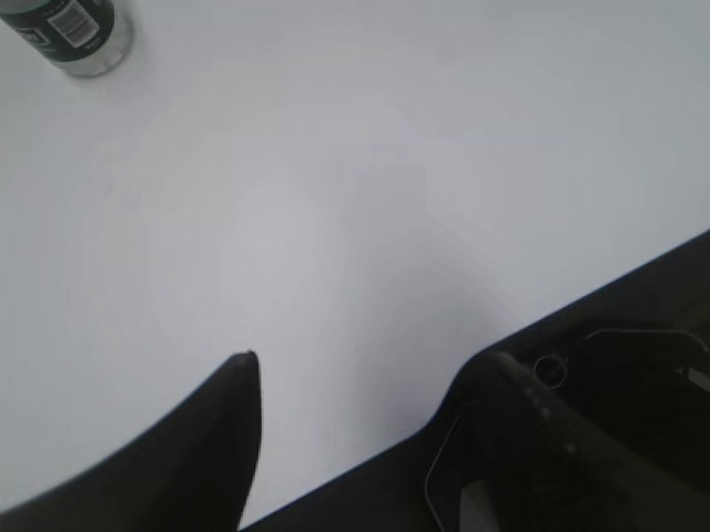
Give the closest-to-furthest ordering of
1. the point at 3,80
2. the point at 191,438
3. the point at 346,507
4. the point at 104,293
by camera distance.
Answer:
the point at 191,438 < the point at 346,507 < the point at 104,293 < the point at 3,80

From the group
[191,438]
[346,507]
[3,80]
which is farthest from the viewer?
[3,80]

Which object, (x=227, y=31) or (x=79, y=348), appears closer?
(x=79, y=348)

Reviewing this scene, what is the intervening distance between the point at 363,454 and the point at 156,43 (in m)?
0.307

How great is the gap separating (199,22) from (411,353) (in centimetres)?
26.9

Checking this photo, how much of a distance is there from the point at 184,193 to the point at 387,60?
0.537 ft

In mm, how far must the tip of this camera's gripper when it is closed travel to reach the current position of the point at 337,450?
227

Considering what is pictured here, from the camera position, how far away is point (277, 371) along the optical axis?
33.9cm

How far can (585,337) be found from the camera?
335 millimetres

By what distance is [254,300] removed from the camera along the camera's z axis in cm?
34.8

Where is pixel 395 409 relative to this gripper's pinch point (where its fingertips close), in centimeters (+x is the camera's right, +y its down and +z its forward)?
(2.2, 6.3, 21.2)

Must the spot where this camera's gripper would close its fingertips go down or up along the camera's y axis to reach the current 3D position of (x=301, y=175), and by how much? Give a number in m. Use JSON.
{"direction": "up", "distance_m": 0.083}

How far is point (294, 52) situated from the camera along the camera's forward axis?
377 mm

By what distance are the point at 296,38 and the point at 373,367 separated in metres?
0.228

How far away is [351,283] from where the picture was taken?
1.140 feet

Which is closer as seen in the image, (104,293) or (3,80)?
(104,293)

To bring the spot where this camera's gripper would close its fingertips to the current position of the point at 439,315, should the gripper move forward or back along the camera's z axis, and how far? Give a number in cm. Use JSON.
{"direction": "forward", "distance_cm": 22.1}

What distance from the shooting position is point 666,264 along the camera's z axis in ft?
1.117

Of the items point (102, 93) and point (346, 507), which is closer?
point (346, 507)

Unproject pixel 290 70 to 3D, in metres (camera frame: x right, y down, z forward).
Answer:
(-0.044, -0.121, 0.375)

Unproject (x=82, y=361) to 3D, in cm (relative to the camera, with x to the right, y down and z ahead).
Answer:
(-17.1, 7.2, 34.7)

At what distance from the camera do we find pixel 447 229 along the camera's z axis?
35.1cm

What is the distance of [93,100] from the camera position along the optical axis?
1.240 feet

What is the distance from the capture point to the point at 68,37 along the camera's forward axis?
332 mm

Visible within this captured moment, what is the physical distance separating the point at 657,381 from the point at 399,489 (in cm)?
16.8

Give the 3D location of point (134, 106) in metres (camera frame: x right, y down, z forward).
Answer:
(-0.150, -0.096, 0.376)

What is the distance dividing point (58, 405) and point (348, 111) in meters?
0.263
